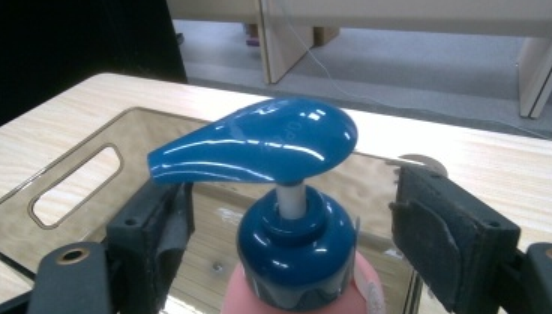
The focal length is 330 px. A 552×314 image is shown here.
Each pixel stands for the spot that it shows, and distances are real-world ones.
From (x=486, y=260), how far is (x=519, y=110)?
1715 mm

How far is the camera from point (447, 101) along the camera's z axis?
1.536 metres

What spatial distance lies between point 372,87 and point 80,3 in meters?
1.319

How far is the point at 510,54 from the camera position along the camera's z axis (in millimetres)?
1813

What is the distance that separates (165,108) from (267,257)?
1.278 ft

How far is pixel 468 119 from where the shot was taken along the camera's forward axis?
1421 mm

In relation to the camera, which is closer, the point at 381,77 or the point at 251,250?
the point at 251,250

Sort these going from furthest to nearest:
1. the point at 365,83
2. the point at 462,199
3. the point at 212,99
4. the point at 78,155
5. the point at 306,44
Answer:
the point at 306,44 > the point at 365,83 > the point at 212,99 > the point at 78,155 > the point at 462,199

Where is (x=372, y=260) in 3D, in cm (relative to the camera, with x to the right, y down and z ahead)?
(7.1, 7.6, 24.0)

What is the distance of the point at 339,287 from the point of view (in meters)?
0.100

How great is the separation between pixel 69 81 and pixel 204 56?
1.137m

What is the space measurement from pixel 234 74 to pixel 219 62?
0.217 meters

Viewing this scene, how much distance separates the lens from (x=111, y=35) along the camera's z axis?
1264 mm

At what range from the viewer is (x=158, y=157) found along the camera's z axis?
59 mm

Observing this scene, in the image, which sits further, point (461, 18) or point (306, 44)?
point (306, 44)

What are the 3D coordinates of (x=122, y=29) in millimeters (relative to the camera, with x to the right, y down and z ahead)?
(-606, -502, 1264)

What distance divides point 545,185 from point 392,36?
2.086 metres

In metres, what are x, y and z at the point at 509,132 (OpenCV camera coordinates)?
(0.935, -0.096, 1.340)

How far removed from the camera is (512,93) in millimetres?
1533

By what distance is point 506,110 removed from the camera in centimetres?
144.8

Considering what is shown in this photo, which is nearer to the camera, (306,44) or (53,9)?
(53,9)

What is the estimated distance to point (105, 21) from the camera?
1.230 meters

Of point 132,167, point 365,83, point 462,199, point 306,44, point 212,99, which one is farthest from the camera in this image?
point 306,44
